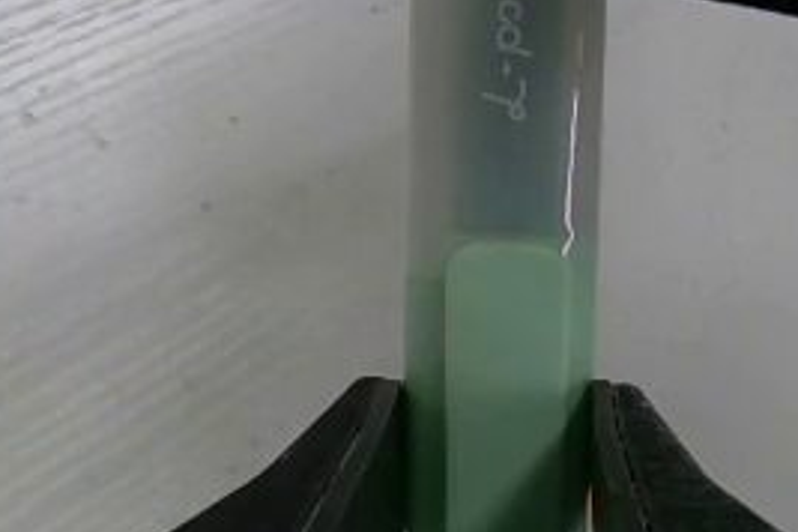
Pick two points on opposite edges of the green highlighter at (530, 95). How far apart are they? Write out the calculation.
Actual size ≈ 2.2 cm
Edges: (413, 94), (599, 97)
Size in the image = √((599 - 413)² + (97 - 94)²) = 186 px
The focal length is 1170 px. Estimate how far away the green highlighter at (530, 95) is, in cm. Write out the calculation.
Depth = focal length × actual size / size in the image = 1170 × 2.2 / 186 = 13.8 cm
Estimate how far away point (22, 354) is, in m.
0.226
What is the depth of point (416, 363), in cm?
13.9
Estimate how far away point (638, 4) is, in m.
0.321
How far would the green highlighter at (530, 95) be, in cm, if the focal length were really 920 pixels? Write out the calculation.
Depth = focal length × actual size / size in the image = 920 × 2.2 / 186 = 10.9 cm
